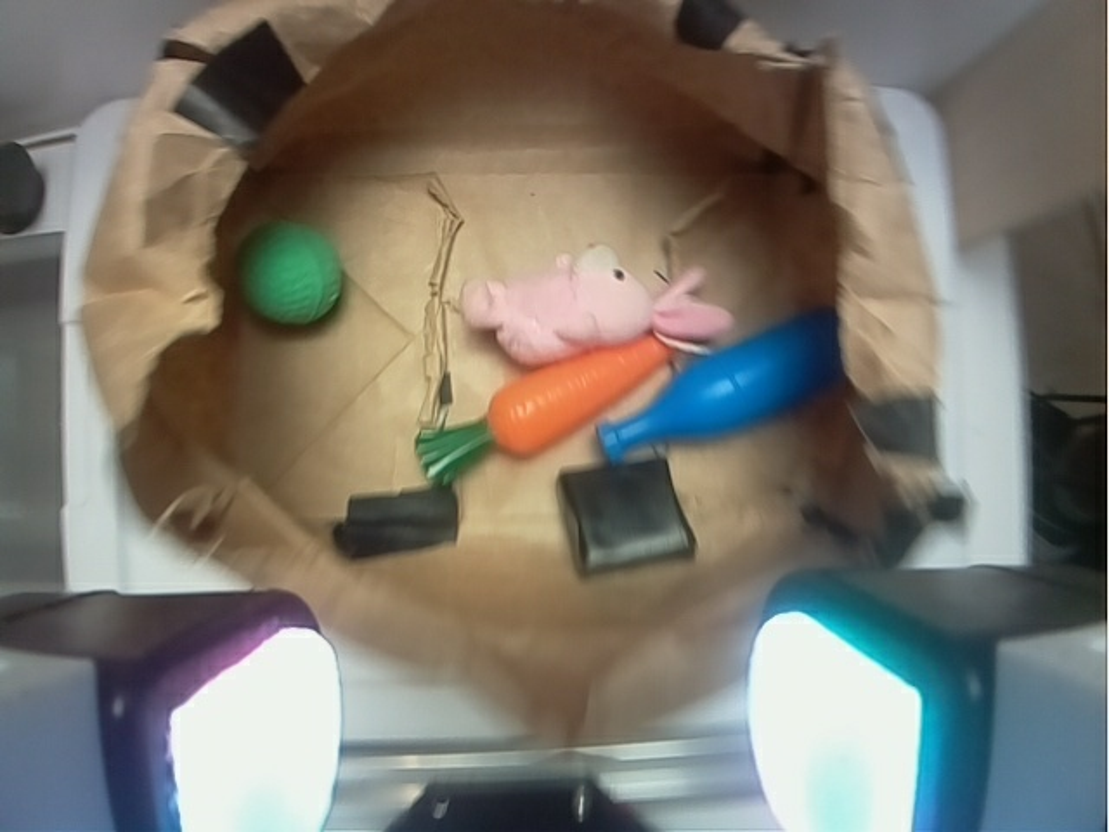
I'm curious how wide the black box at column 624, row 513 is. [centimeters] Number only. 4.7
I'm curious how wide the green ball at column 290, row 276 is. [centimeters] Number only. 3.9
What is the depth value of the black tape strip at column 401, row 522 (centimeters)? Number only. 24.5
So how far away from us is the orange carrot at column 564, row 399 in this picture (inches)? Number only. 9.2
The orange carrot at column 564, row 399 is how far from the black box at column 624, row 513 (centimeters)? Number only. 5.2
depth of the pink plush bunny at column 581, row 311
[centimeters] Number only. 21.8
